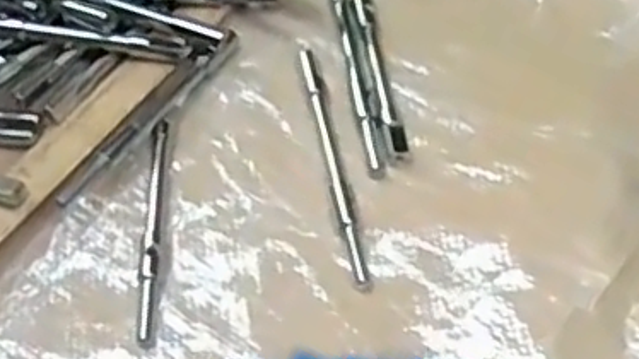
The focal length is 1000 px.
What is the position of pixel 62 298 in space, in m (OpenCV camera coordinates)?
(-0.100, 0.046, 0.385)

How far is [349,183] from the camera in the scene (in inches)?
16.04

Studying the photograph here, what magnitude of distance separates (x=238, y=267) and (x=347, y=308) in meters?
0.046

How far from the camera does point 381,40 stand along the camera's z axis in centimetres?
44.4

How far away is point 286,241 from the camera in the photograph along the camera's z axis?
1.300ft

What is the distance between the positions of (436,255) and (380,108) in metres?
0.072

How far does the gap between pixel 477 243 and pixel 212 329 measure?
106 millimetres

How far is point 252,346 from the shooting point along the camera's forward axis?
37.0 centimetres

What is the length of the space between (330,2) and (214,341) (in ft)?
0.553

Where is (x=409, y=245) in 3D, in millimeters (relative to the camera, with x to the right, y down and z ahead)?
(35, 26, 390)

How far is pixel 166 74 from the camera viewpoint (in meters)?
0.427

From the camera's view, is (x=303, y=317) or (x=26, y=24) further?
(x=26, y=24)

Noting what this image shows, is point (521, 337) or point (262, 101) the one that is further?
point (262, 101)

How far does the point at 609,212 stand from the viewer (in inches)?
15.49

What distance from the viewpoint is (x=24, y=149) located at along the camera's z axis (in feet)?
1.359

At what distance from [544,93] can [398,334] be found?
122mm

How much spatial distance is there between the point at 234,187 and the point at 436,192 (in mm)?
82

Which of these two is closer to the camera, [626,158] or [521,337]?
[521,337]

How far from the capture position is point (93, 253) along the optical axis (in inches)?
15.60

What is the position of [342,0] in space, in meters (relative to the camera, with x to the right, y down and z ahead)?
(0.010, -0.081, 0.454)

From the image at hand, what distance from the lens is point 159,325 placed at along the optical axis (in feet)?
1.234
